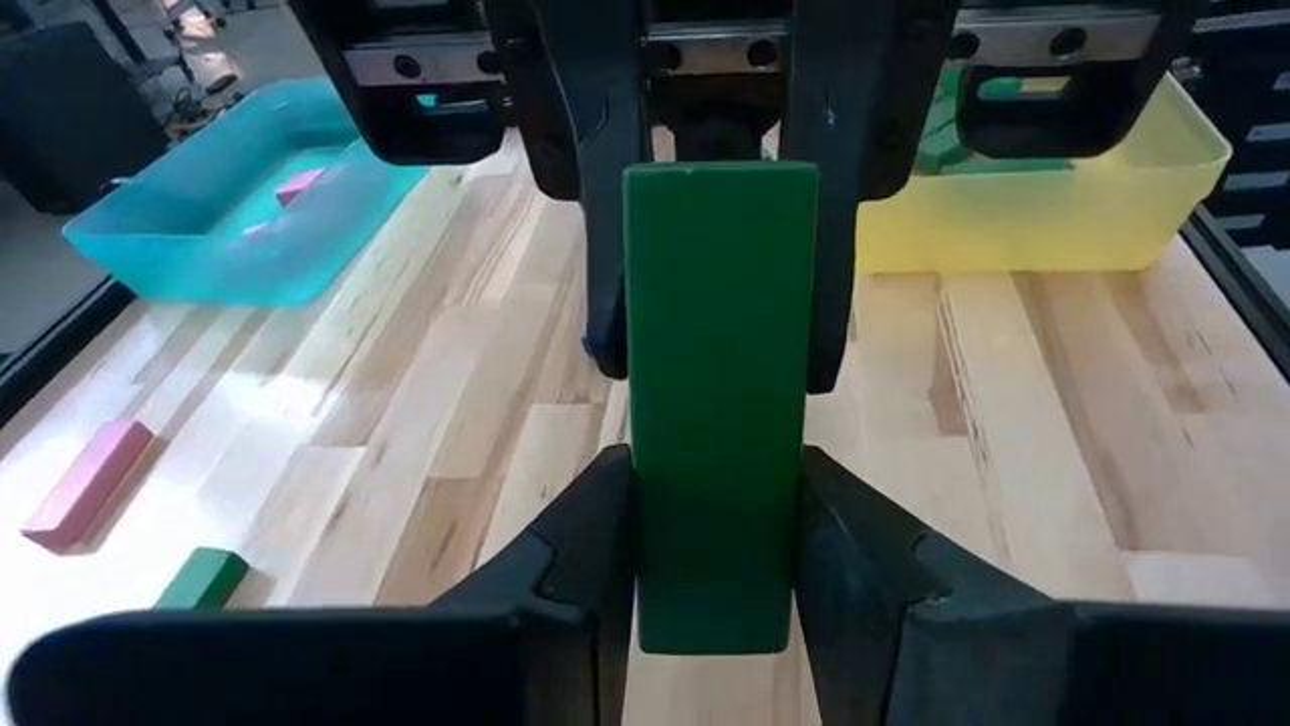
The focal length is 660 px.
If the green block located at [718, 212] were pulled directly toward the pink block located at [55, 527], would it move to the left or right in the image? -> left
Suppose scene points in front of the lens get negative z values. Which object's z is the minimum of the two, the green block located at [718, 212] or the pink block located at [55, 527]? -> the pink block
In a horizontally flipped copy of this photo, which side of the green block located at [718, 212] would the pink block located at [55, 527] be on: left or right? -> right
